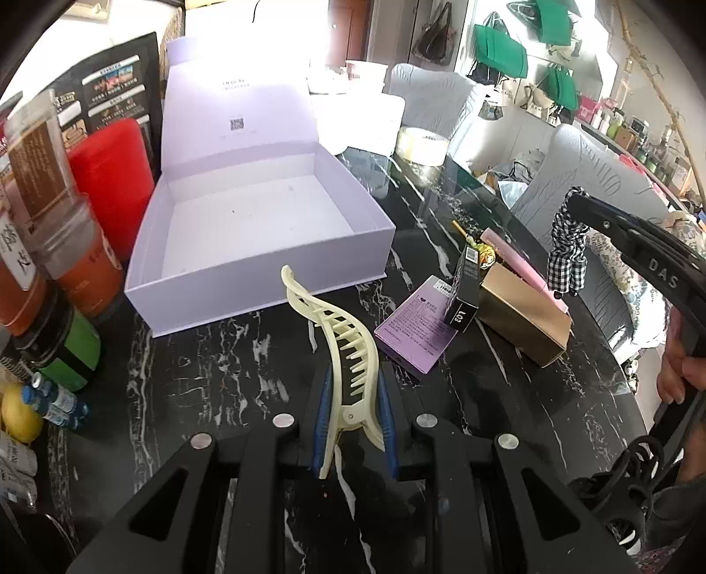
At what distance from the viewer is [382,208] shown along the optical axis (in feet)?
1.106

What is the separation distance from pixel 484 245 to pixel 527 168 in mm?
1899

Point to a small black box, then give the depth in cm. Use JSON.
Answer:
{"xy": [463, 292], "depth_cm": 18.7}

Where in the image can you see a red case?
(117, 177)

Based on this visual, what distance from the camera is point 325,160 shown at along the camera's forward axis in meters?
0.319

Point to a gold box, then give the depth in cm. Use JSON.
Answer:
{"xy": [525, 318], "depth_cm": 19.6}

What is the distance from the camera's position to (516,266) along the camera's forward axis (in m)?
0.254

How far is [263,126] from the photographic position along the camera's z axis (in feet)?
0.995

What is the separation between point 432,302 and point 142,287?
0.751 ft

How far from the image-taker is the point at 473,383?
19.5cm

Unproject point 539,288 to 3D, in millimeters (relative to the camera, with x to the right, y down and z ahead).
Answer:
(203, -11, 241)

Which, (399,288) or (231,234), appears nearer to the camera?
(399,288)

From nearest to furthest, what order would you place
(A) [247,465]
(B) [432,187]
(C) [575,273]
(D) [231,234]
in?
(A) [247,465]
(C) [575,273]
(D) [231,234]
(B) [432,187]

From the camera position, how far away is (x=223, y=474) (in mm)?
62

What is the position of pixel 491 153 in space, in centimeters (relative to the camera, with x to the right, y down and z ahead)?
(118.8, -123.6, 184.0)

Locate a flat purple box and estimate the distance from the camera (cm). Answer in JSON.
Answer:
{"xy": [415, 331], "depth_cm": 20.2}

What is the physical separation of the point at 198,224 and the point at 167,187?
3.38 inches

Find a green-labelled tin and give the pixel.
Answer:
[70, 349]

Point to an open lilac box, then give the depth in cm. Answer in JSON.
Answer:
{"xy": [265, 261], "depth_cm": 18.6}

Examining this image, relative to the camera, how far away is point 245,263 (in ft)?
0.589

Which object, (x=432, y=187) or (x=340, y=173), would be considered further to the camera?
(x=432, y=187)

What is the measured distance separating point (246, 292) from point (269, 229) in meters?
0.109

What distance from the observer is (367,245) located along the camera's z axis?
8.55 inches
